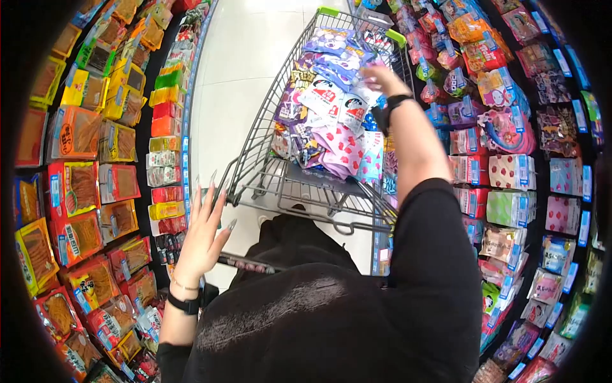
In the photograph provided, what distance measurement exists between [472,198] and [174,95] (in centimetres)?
170.4

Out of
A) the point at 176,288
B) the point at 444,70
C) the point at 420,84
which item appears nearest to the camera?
the point at 176,288

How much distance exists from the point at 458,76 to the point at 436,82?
280mm

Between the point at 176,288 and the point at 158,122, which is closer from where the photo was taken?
the point at 176,288

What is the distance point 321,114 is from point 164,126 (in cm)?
97.6

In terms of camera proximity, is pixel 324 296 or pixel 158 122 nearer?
pixel 324 296

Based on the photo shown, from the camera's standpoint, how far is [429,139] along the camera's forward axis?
0.872ft

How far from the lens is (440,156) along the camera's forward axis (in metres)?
0.250

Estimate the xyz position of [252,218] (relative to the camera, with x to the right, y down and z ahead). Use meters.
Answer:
(-0.394, 0.137, 1.251)

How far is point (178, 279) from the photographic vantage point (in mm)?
264

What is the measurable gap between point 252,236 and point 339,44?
48.21 inches

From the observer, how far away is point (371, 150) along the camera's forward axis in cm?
72.6

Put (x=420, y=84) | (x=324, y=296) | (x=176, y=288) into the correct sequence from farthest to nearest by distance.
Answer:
(x=420, y=84) > (x=176, y=288) > (x=324, y=296)

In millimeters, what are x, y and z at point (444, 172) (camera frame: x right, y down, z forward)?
(196, -36, 239)

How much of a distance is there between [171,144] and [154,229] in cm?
55.8

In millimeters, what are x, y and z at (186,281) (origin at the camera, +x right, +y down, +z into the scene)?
(-219, 146, 268)

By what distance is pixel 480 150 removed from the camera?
617 mm

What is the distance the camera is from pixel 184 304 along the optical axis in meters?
0.257

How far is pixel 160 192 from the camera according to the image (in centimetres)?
96.0

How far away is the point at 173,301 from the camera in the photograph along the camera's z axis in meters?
0.254

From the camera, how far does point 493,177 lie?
0.544 meters

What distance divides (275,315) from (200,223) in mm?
213
